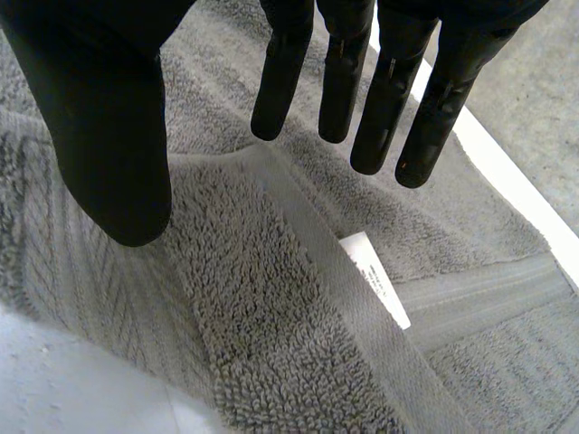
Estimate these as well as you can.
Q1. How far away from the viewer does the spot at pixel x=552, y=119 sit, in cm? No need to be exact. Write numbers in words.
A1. forty-seven centimetres

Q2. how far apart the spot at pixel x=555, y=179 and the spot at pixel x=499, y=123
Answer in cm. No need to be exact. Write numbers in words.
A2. eleven centimetres

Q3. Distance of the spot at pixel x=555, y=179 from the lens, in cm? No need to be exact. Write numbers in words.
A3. forty-seven centimetres

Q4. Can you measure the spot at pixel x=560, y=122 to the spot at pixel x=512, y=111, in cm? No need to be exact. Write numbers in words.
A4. six centimetres

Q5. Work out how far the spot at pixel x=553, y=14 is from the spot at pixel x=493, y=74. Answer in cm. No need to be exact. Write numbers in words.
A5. nine centimetres

